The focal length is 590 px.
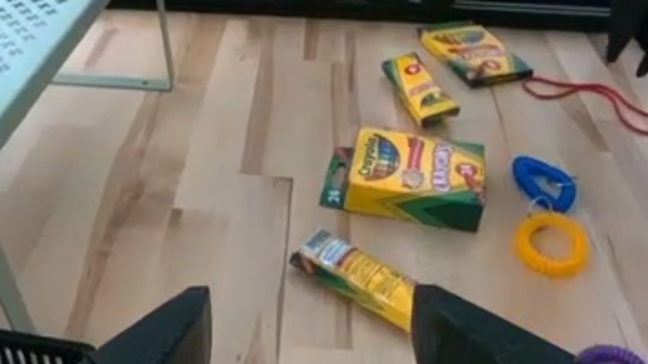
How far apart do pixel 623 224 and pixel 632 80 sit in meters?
0.22

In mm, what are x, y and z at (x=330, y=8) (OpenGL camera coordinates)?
(5, 194, -672)

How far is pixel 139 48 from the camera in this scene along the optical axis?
601 millimetres

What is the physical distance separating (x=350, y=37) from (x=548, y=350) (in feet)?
1.94

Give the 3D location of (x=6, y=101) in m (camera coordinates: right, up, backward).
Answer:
(-0.145, 0.037, -0.257)

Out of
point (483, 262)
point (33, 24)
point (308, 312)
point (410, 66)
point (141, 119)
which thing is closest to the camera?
point (33, 24)

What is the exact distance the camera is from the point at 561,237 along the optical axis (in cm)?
42.9

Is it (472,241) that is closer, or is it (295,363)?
(295,363)

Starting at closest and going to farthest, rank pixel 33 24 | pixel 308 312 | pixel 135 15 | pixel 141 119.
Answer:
pixel 33 24 < pixel 308 312 < pixel 141 119 < pixel 135 15

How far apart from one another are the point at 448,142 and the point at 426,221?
7.3 centimetres

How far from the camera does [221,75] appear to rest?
57.2 centimetres

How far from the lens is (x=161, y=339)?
7.8 cm

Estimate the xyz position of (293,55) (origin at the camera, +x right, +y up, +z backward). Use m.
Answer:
(-0.033, 0.129, -0.611)

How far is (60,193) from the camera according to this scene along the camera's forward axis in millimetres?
429

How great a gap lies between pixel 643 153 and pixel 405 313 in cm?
29.5

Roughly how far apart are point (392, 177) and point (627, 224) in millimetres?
176

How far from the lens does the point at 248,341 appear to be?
1.135ft

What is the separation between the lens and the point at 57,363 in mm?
278

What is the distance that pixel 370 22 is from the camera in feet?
2.21

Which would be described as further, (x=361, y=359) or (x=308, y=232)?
(x=308, y=232)

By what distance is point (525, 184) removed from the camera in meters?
0.47

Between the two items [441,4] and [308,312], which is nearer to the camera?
[308,312]

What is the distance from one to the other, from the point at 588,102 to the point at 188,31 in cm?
40.7
